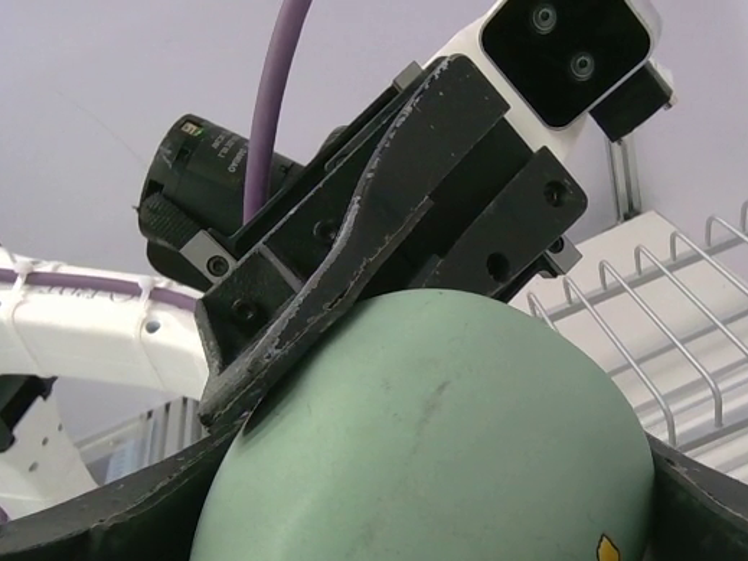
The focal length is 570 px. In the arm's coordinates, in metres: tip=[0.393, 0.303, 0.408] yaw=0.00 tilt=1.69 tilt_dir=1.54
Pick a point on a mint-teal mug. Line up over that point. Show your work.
Mint-teal mug: pixel (408, 375)
Spot straight below the gripper: (435, 427)
Offset right in the image ≈ 0.010 m, after correcting for the viewing angle (in raw pixels, the point is left of the landing spot)
Offset up in the image ≈ -0.030 m, after correcting for the viewing angle (in raw pixels, the point is above the landing spot)
Image right, in the arm's axes = (cos(yaw), sin(yaw)) = (cos(0.00), sin(0.00)) = (1.000, 0.000)
Image up, in the arm's axes = (-sin(yaw), cos(yaw)) = (0.000, 1.000)
Move = offset right × image right + offset up × image up = 0.010 × (1.000, 0.000) + (-0.030) × (0.000, 1.000) = (0.010, -0.030) m
New position = tip + move = (0.393, 0.303) + (0.010, -0.030) = (0.403, 0.273) m
Distance to move = √(0.010² + (-0.030)²) = 0.032 m
Already lined up (within 0.02 m)? 0.032 ≥ 0.02, so no
